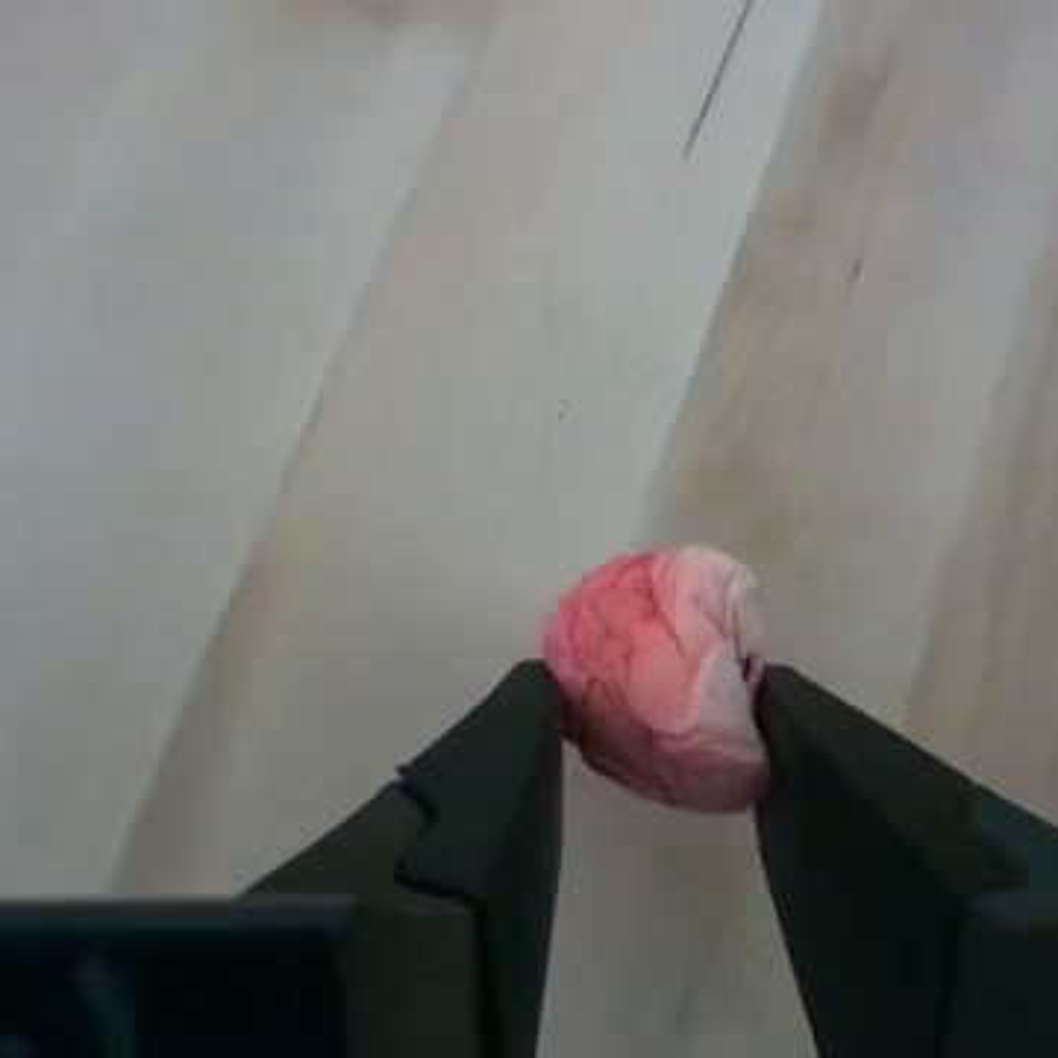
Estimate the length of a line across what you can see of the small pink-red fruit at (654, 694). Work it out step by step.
Physical size ≈ 2.8 cm
Endpoints: (646, 553), (660, 799)
Apparent size = √((660 - 646)² + (799 - 553)²) = 246 px
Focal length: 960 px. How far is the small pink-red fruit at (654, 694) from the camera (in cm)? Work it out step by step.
Distance from the camera = focal length · physical size / apparent size = 960 · 2.8 / 246 = 10.9 cm
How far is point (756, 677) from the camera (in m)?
0.101
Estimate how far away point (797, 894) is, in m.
0.086
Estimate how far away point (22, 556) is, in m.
0.122
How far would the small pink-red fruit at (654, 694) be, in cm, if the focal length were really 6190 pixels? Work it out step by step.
Distance from the camera = focal length · physical size / apparent size = 6190 · 2.8 / 246 = 70.5 cm
